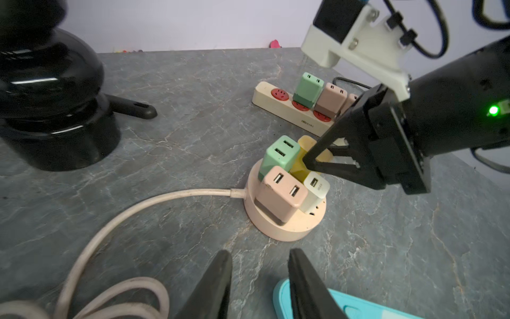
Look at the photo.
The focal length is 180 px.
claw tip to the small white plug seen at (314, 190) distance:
10.2 cm
